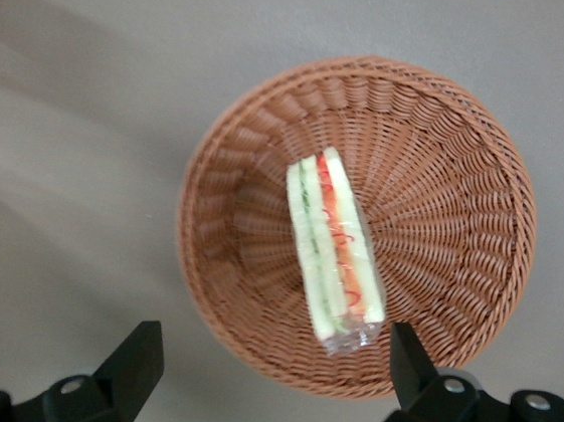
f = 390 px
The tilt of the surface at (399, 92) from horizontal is 65°.
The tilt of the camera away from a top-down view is 15°.
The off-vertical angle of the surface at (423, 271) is 85°.
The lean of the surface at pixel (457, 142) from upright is 23°.
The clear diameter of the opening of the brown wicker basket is 27.2 cm.
